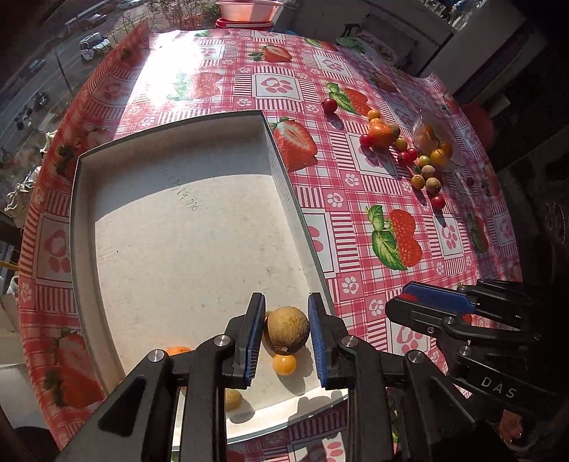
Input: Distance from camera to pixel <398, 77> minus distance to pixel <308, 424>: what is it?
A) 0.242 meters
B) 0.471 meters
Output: A
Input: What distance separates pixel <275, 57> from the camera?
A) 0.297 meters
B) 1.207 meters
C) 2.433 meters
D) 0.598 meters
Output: A
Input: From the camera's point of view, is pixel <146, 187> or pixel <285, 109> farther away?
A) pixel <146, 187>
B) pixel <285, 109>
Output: B
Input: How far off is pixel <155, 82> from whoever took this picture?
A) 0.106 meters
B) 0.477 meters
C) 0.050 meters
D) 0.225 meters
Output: D
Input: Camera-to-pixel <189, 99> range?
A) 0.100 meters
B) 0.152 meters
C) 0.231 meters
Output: C
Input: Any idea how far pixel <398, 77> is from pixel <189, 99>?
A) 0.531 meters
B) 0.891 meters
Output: A
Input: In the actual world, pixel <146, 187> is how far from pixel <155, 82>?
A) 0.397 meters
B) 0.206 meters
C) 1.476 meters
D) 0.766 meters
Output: B
